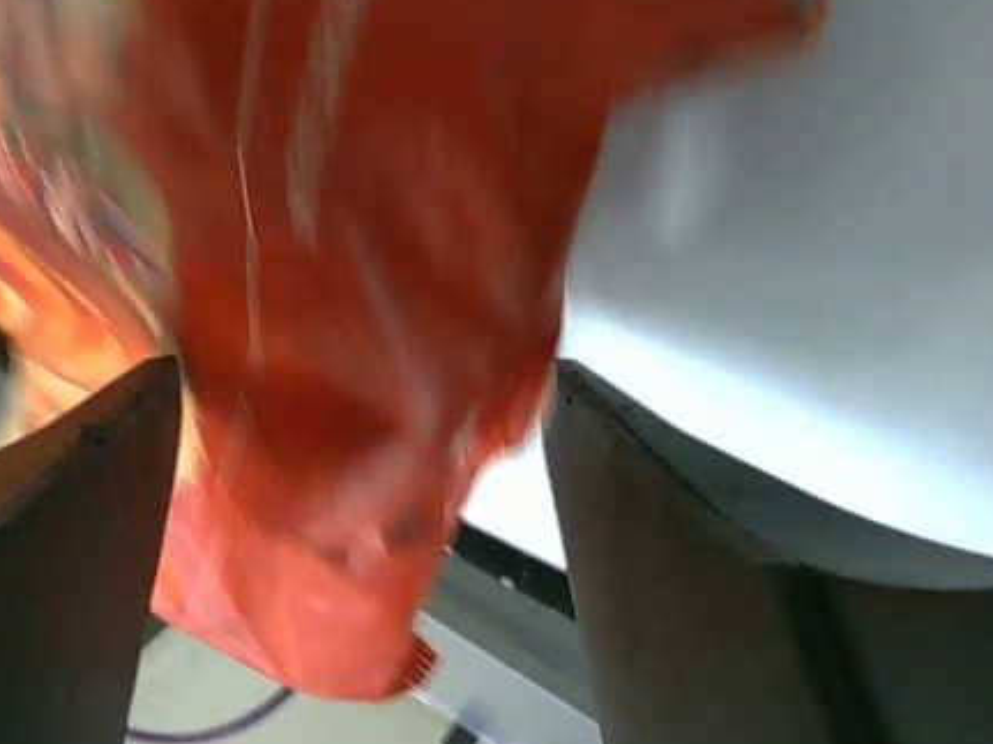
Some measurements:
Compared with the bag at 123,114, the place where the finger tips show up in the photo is lower.
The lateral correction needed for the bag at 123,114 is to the left.
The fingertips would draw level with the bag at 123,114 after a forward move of 6 millimetres.
